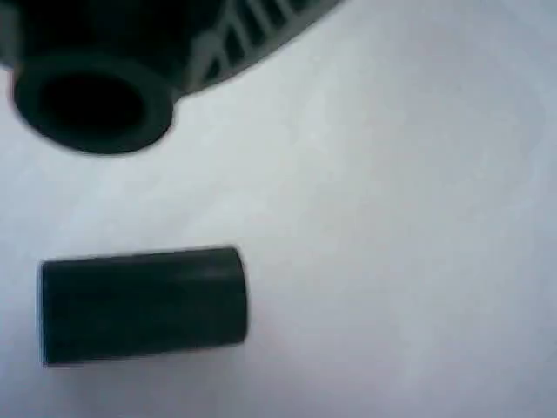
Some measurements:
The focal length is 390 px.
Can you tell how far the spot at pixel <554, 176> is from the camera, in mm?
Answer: It's 190 millimetres away.
